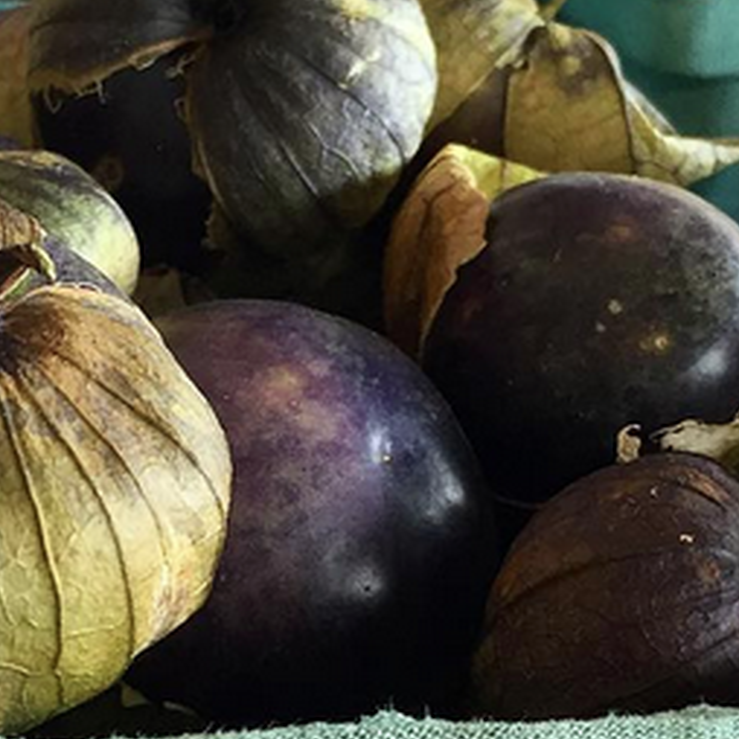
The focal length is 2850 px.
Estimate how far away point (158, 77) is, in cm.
27.0
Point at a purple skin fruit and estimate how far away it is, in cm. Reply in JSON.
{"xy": [327, 528], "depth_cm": 23.9}
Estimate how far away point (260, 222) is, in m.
0.272
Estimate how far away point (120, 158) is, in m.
0.271
